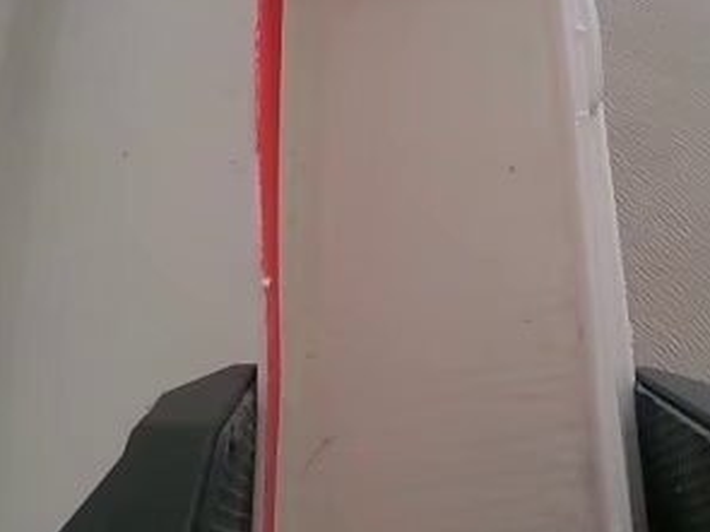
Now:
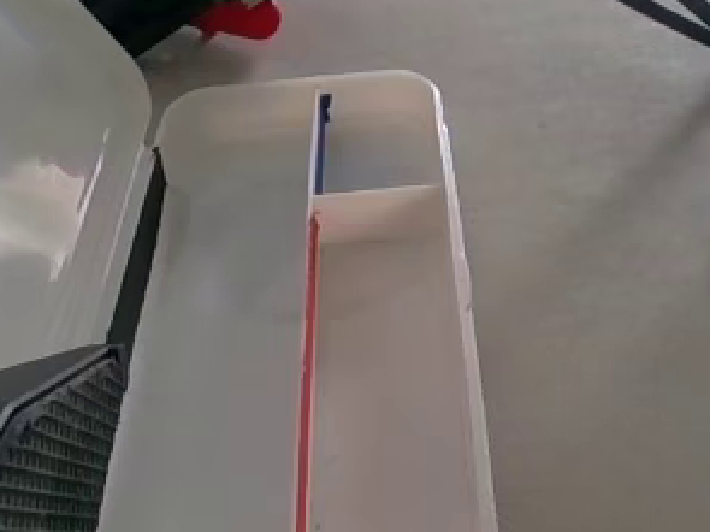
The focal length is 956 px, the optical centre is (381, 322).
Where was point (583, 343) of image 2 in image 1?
out of view
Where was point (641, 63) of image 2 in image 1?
out of view
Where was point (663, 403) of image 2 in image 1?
out of view
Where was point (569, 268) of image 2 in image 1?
out of view
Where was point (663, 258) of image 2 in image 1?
out of view
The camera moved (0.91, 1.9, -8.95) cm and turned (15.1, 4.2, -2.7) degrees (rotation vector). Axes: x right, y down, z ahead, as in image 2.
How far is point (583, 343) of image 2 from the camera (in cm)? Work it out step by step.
In image 1: out of view, so can't triangulate
Depth by eye ≈ 25.4 cm
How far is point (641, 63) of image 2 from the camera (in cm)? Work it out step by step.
In image 1: out of view, so can't triangulate
Depth by eye ≈ 34.2 cm
